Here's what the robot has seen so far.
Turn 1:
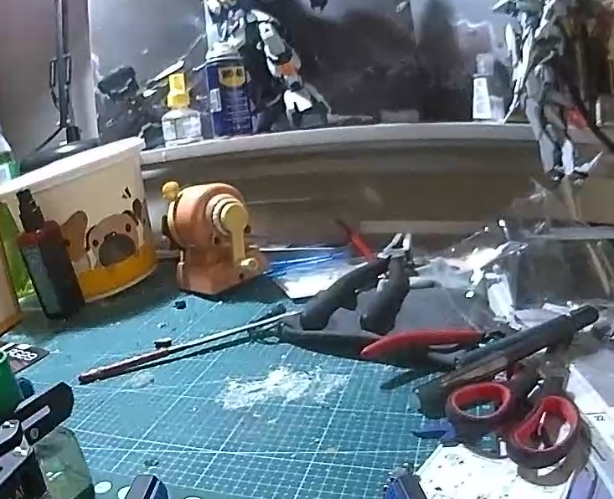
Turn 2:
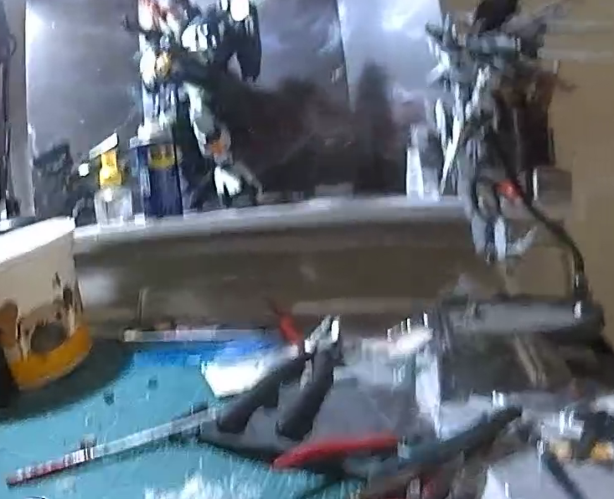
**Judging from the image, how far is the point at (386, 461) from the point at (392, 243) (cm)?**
34.8

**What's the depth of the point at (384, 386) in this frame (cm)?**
38.1

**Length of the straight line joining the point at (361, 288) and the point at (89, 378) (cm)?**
32.2

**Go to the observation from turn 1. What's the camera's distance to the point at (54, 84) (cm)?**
66.6

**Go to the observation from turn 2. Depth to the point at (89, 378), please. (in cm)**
48.4

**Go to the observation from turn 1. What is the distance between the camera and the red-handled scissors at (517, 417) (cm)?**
23.1

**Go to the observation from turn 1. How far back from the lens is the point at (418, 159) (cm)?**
59.9

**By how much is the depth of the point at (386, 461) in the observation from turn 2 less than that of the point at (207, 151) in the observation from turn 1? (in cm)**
28.6

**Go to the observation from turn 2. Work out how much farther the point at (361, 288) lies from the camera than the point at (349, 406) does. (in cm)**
24.7

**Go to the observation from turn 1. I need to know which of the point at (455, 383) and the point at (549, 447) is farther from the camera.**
point at (455, 383)

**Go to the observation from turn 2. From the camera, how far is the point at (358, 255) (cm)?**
61.0

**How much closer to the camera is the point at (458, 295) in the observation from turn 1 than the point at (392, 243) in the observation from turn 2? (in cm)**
22.1

